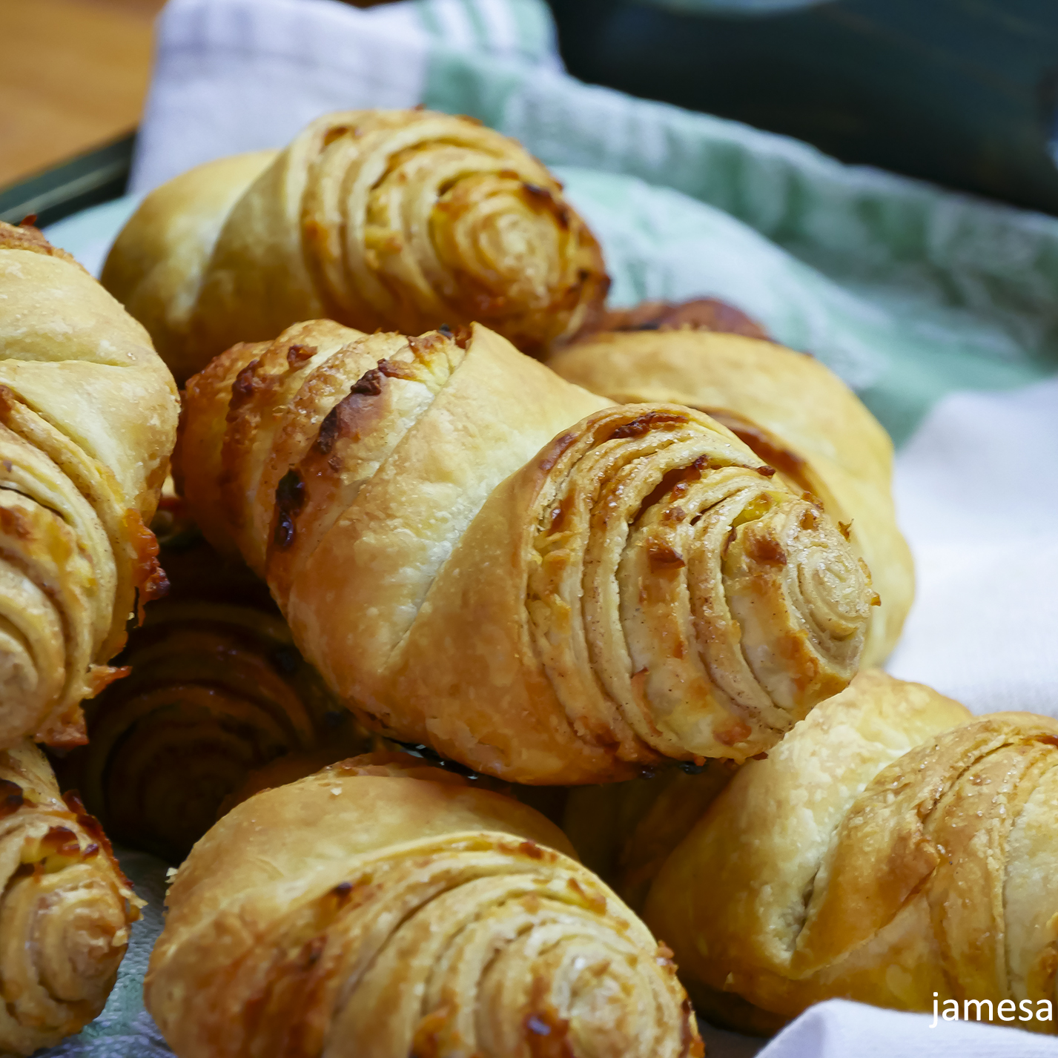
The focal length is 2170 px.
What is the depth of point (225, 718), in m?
0.34
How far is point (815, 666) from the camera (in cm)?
29.4
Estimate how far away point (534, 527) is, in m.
0.30
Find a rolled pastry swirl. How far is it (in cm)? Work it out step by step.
Location: (522, 552)
Edges: (184, 422), (849, 677)
Span in the image = √((849 - 184)² + (677 - 422)²) = 712 px
Actual span ≈ 9.9 cm
Depth = focal length · actual span / span in the image = 2170 · 9.9 / 712 = 30.2 cm
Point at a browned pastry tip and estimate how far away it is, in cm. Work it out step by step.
Location: (362, 239)
Edges: (109, 256), (586, 227)
Span in the image = √((586 - 109)² + (256 - 227)²) = 478 px
Actual span ≈ 8.1 cm
Depth = focal length · actual span / span in the image = 2170 · 8.1 / 478 = 36.8 cm
